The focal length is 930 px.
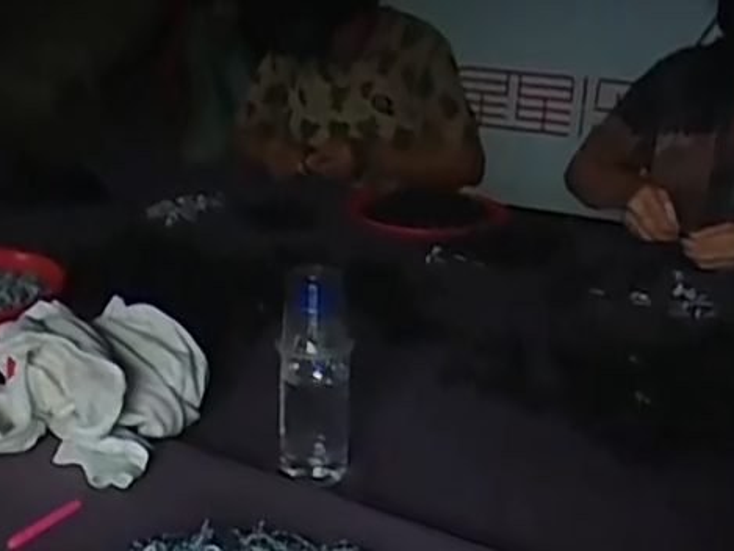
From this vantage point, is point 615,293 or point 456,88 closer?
point 615,293

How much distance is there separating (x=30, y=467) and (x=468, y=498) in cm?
39.1

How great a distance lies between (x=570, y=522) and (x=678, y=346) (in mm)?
342

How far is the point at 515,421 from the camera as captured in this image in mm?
924

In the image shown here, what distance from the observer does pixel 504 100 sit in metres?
2.408

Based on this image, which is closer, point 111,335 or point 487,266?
point 111,335

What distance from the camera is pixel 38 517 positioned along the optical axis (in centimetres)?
70.0

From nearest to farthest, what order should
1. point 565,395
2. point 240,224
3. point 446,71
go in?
1. point 565,395
2. point 240,224
3. point 446,71

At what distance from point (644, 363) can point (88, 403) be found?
56.1 cm

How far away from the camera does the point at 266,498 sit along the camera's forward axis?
0.728 metres

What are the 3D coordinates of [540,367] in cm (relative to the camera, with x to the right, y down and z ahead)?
(19.1, 10.1, 102.5)

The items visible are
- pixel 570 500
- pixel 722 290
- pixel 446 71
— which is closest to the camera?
pixel 570 500

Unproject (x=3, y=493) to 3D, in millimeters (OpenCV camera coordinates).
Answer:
(-282, 170, 723)

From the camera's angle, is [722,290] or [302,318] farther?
[722,290]

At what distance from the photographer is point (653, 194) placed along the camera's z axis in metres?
1.265

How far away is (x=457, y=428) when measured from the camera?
0.913 m

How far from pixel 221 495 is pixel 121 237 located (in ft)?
2.577

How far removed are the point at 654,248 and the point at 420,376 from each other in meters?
0.546

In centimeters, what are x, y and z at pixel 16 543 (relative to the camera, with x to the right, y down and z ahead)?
(-25.3, 19.3, 67.1)

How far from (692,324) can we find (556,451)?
376 millimetres

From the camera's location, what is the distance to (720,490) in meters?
0.852

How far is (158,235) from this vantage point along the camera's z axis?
54.82 inches

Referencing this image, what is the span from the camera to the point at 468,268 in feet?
4.379
